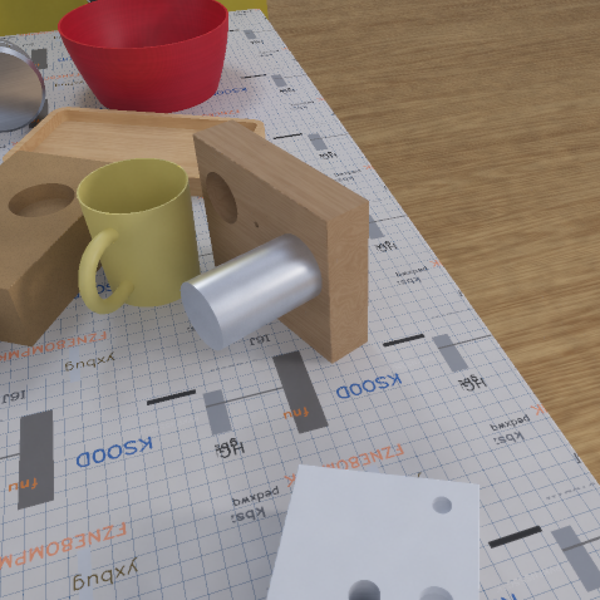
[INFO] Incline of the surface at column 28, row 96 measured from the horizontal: 90 deg
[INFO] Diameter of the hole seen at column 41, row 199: 46 mm
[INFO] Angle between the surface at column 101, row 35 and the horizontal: 75 deg
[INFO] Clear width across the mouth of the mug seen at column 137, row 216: 70 mm
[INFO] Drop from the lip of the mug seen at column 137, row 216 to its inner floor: 74 mm
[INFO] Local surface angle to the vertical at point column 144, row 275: 3 deg
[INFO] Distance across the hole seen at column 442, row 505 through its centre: 9 mm
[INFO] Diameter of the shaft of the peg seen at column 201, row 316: 43 mm
